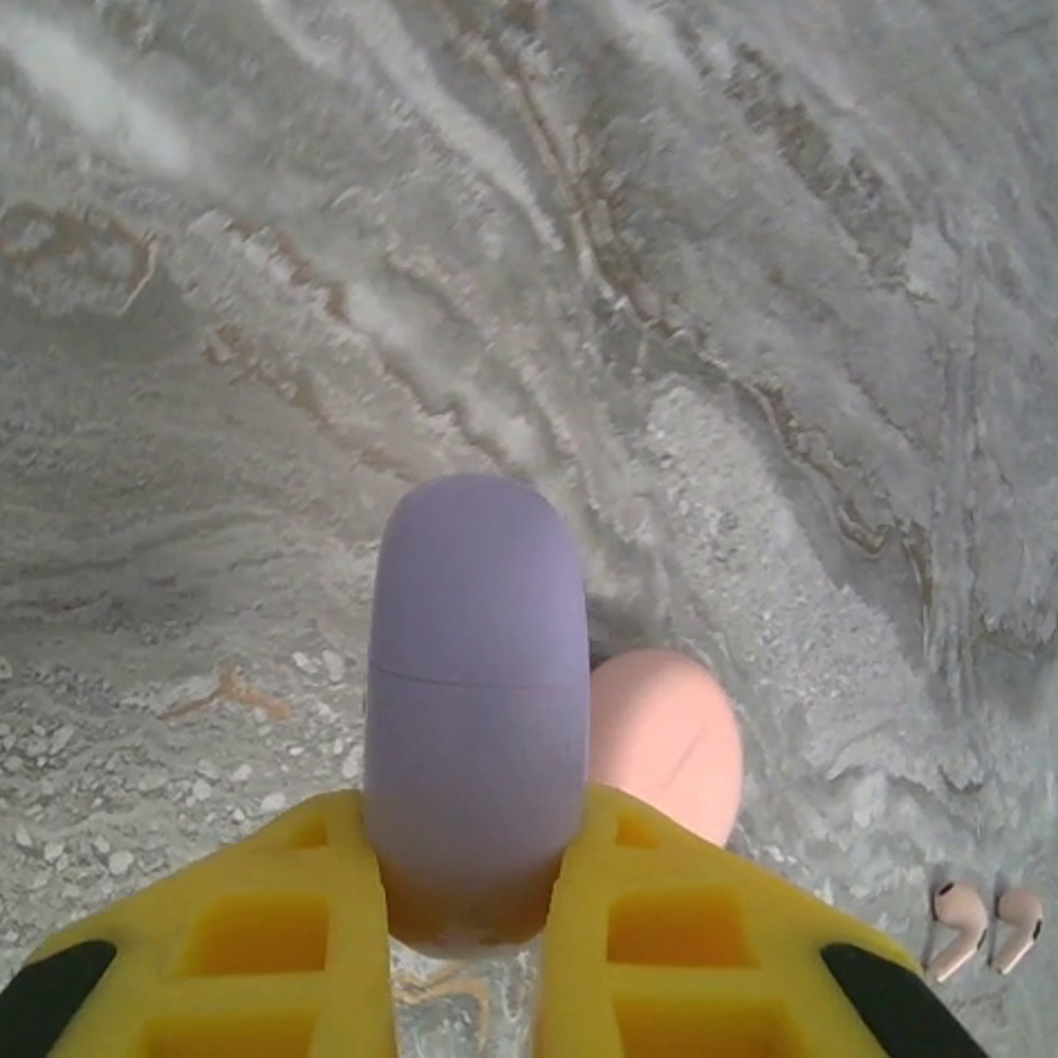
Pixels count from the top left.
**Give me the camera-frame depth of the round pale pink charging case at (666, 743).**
Approximately 171 mm.

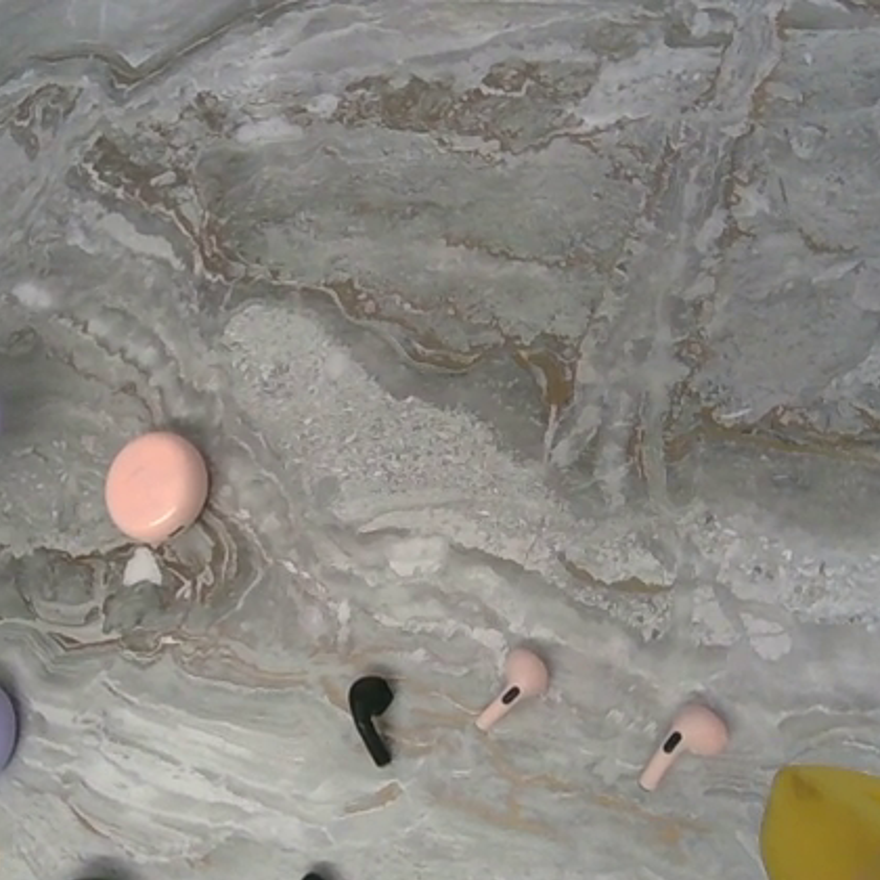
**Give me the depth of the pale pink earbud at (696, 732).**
Approximately 263 mm.

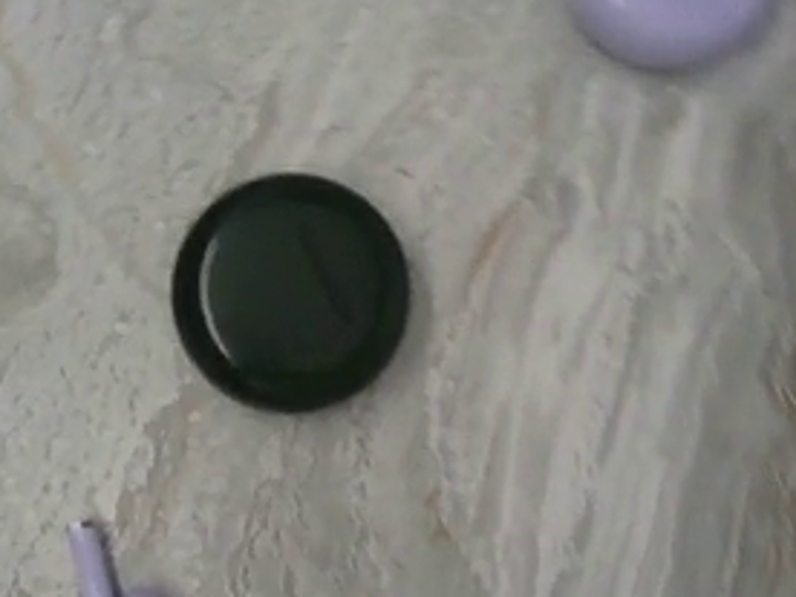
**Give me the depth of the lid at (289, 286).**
Approximately 226 mm.

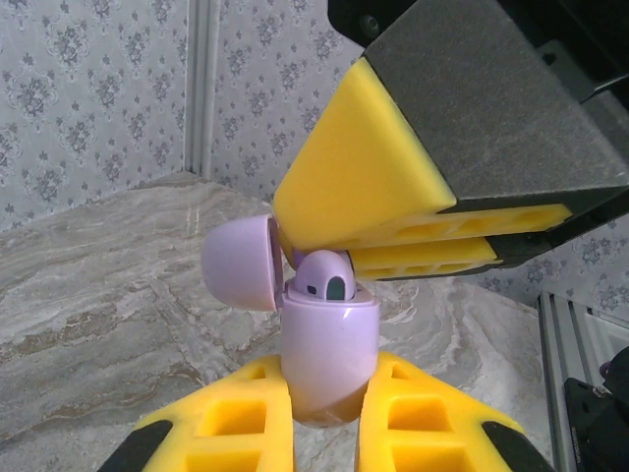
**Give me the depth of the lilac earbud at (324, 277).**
Approximately 72 mm.

